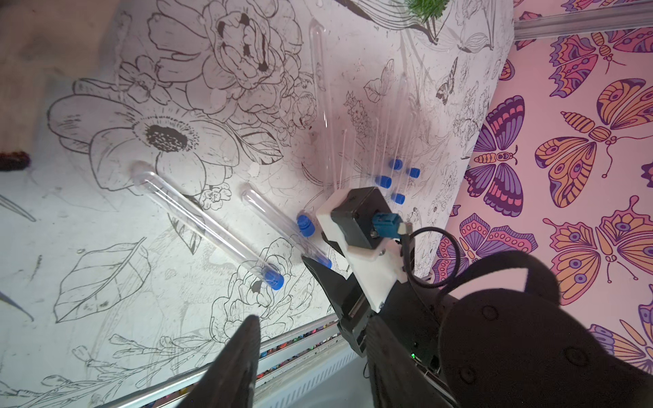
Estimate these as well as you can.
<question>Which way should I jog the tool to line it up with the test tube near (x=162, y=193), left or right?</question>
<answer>Left</answer>
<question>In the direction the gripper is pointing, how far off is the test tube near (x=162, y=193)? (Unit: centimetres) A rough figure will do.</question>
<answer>Approximately 8 cm</answer>
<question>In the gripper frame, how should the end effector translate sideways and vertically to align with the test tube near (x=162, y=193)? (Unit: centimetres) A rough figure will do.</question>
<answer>Left by 10 cm, up by 2 cm</answer>
